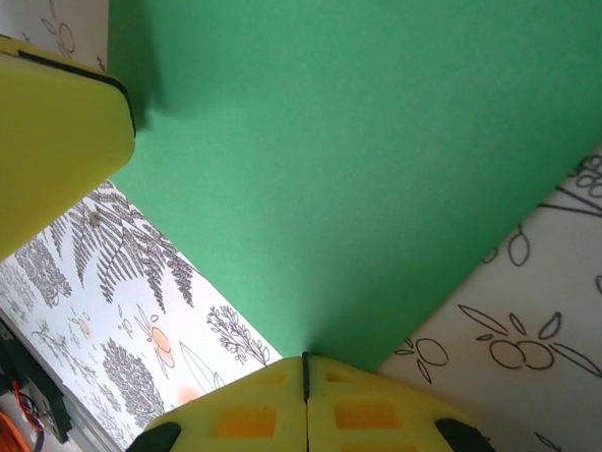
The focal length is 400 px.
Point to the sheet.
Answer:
(329,163)

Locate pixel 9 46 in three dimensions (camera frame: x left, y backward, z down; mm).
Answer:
(62, -84, -38)

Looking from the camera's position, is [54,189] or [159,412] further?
[159,412]

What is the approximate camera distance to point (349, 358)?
8.4 cm

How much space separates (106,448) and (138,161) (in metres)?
0.259

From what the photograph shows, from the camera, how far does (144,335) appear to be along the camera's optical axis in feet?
0.499

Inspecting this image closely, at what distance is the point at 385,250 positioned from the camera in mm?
68

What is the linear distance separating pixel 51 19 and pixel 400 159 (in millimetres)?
108

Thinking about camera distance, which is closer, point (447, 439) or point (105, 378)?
point (447, 439)

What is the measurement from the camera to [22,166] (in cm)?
6.3

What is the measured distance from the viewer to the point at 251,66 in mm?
71

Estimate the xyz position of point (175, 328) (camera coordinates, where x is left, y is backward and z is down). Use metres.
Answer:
(0.042, -0.133, 0.034)

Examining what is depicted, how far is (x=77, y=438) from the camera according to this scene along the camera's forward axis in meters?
0.327

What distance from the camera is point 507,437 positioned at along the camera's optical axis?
67mm

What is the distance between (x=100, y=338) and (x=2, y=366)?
224mm

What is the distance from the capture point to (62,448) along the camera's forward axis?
37.9 cm

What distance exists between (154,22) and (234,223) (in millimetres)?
46

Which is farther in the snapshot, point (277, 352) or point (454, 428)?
point (277, 352)
